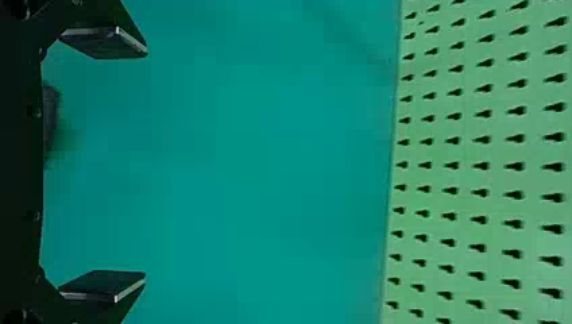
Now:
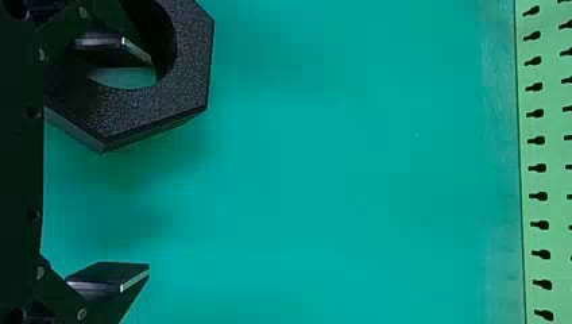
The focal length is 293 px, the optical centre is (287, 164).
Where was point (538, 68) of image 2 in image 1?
[409, 105]
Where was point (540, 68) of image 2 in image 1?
[410, 105]
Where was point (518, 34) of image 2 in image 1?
[399, 74]
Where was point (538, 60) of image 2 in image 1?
[410, 98]
